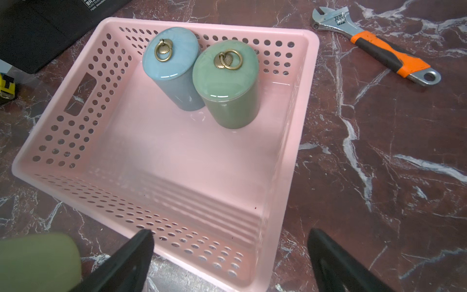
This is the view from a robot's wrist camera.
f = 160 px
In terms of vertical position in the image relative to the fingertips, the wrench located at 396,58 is further up.
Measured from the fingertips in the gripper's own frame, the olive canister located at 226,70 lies 5 mm to the left, 75 mm up and 131 mm forward.
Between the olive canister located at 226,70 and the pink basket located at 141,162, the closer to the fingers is the olive canister.
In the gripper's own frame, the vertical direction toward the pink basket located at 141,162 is down.
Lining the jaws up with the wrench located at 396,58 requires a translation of 233 mm to the right and 85 mm up.
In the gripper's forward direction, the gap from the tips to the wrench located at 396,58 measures 195 mm.
